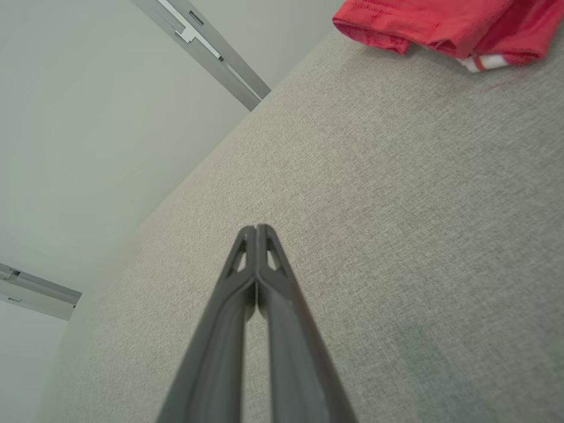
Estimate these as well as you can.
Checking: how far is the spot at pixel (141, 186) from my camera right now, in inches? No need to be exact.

~32 in

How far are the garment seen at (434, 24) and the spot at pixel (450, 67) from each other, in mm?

~30 mm

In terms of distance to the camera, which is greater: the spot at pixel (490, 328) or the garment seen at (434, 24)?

The garment seen at (434, 24)

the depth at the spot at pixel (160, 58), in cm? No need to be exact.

~62 cm

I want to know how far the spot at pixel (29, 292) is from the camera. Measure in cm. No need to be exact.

~89 cm

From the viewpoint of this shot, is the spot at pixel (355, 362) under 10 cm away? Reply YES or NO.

NO

